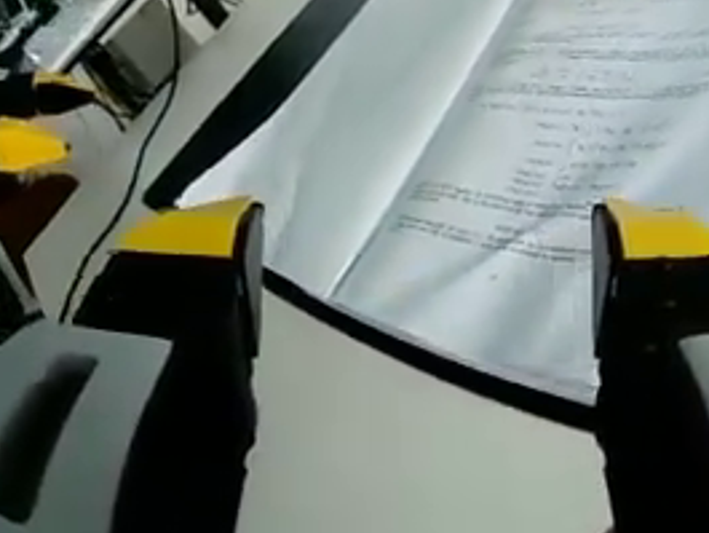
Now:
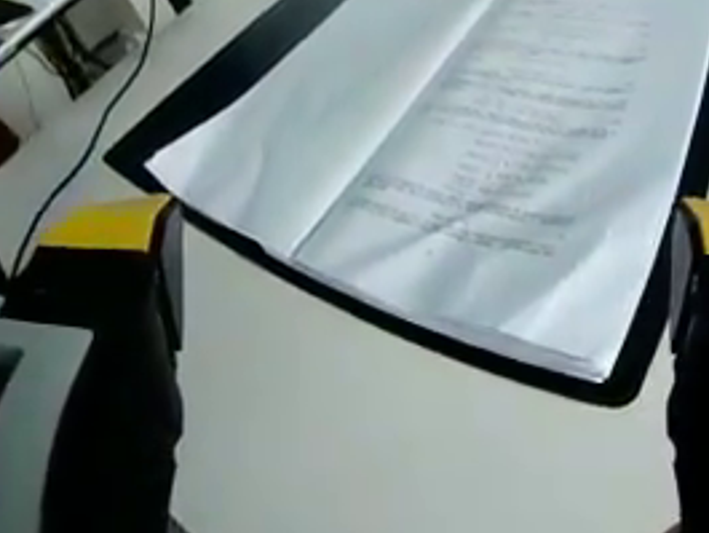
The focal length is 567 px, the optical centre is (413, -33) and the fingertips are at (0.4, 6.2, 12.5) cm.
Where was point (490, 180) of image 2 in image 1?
[564, 173]
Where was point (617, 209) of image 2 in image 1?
out of view
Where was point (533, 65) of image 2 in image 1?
[598, 18]
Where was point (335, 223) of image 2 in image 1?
[380, 250]
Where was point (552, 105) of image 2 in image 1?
[628, 63]
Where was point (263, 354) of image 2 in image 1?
[311, 408]
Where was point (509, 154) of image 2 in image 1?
[583, 134]
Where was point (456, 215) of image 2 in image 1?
[525, 225]
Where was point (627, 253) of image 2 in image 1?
out of view
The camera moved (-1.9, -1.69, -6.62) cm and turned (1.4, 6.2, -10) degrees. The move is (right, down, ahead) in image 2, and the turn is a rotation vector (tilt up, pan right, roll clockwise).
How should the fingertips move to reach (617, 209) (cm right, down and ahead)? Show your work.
Same point in image 1: out of view, so can't triangulate
Estimated depth ≈ 24.3 cm
Right of the camera ≈ 9.8 cm
Down from the camera ≈ 11.7 cm
From the fingertips = (right, down, depth) − fingertips = (9.8, 11.7, 24.3) − (0.4, 6.2, 12.5) = (9.4, 5.5, 11.8) cm
Between the fingers? no
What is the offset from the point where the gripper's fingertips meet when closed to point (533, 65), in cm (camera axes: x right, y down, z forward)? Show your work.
Same point in image 1: (598, 18)
Lens distortion: too large to triangulate
Estimated depth ≈ 37.1 cm
Right of the camera ≈ 8.0 cm
Down from the camera ≈ 6.6 cm
From the fingertips = (right, down, depth) − fingertips = (8.0, 6.6, 37.1) − (0.4, 6.2, 12.5) = (7.6, 0.4, 24.6) cm
Between the fingers? no
